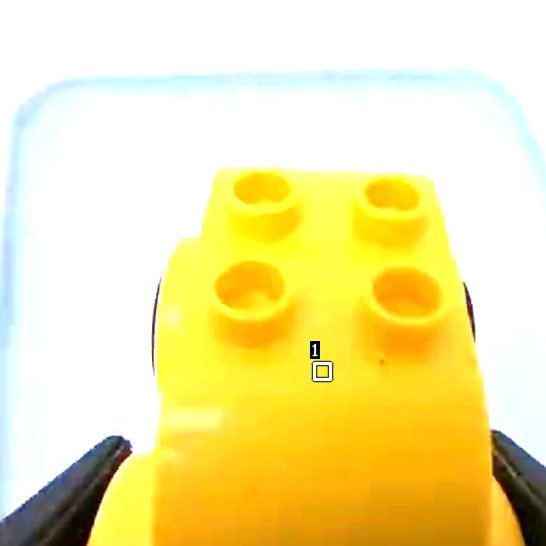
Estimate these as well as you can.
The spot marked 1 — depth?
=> around 6.1cm
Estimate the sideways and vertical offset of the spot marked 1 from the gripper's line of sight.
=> 0.2cm right, then 3.6cm up
